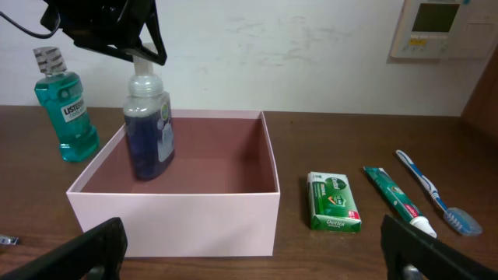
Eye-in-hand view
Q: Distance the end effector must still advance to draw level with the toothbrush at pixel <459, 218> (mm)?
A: Approx. 174mm
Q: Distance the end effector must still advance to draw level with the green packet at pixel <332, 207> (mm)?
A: Approx. 174mm
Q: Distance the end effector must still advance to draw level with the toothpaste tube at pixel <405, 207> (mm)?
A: Approx. 185mm
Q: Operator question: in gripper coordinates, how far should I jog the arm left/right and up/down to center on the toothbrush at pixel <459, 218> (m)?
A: 0.265m right, 0.150m down
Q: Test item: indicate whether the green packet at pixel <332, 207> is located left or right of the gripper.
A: Right
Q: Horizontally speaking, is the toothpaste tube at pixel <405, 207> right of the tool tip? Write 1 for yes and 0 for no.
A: 1
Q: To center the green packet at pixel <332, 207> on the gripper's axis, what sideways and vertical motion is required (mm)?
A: 103mm right, 132mm down
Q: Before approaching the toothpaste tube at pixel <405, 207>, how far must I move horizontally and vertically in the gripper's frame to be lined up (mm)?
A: 202mm right, 141mm down
